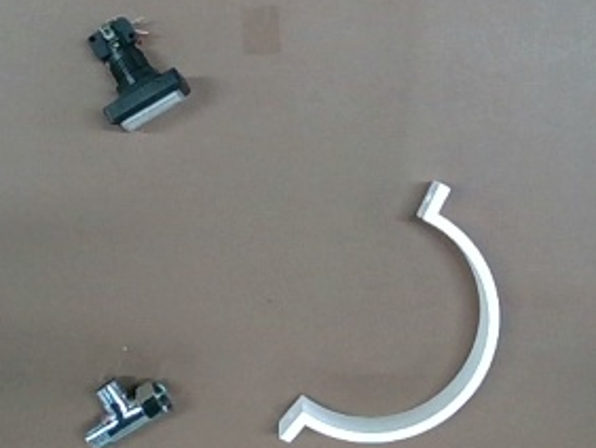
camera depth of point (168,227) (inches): 21
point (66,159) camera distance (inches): 20
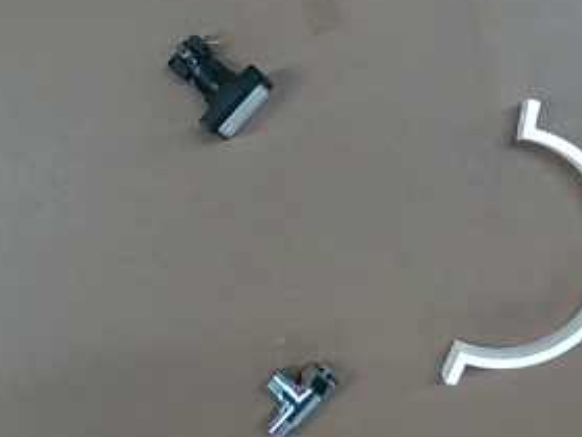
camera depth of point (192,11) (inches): 21
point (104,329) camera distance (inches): 22
